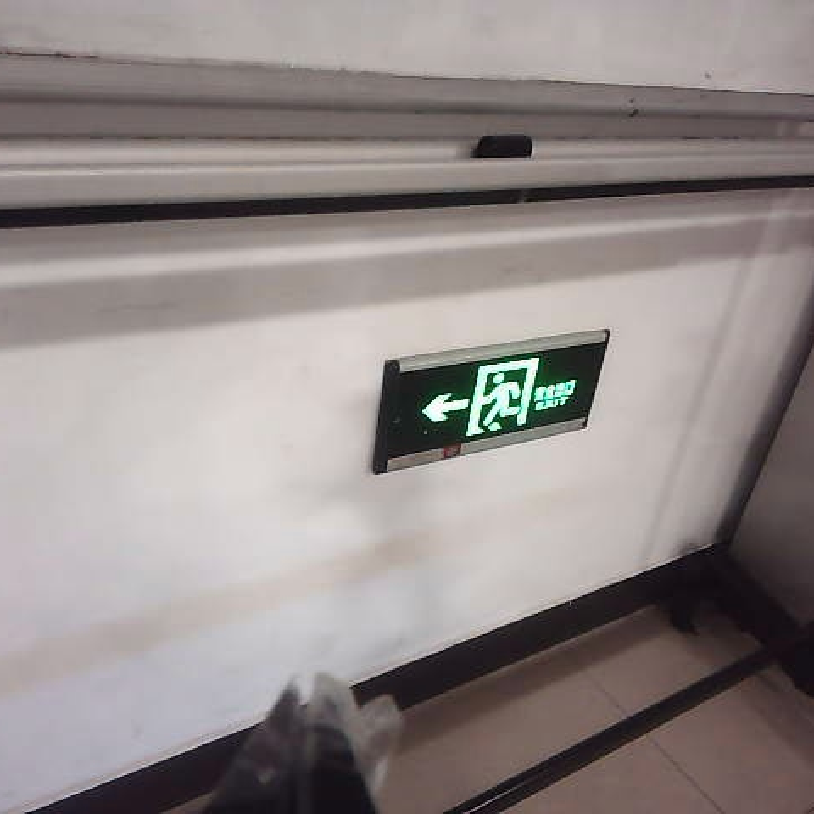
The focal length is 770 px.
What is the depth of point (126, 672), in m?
0.97
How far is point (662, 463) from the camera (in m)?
1.41
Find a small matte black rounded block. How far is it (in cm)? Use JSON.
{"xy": [506, 148], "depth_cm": 45.0}
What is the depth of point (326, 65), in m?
0.40
